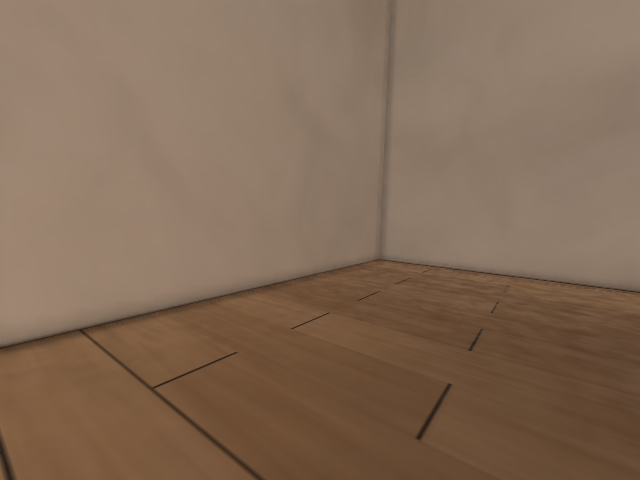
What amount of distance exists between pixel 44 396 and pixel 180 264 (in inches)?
13.95

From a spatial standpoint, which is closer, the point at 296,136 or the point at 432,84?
the point at 296,136

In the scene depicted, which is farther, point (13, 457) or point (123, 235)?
point (123, 235)

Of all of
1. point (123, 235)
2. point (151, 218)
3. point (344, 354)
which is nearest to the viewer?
point (344, 354)

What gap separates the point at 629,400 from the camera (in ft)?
1.251

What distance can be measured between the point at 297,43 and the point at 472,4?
0.814 m

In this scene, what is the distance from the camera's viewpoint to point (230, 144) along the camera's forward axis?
2.515 ft

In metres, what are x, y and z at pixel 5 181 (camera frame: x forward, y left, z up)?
(0.455, 0.481, 0.090)

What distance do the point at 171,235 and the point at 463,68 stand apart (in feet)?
4.259

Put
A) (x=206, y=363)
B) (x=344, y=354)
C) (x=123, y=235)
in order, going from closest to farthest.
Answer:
(x=206, y=363)
(x=344, y=354)
(x=123, y=235)

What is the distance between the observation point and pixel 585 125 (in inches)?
40.11

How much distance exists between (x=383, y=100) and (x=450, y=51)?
32.6cm

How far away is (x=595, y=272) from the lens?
102.3 cm

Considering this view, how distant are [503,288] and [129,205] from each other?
1080 millimetres

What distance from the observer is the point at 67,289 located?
1.720 feet

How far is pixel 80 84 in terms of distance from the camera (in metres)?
0.517

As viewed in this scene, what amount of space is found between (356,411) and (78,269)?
53.4cm

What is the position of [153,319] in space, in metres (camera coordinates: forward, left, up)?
(0.614, 0.344, -0.164)

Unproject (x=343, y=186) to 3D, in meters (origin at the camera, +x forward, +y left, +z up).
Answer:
(1.202, -0.095, 0.217)

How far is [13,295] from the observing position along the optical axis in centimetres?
47.1

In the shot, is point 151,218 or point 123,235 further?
point 151,218

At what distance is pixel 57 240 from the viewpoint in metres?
0.509

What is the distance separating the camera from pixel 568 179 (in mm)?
1053
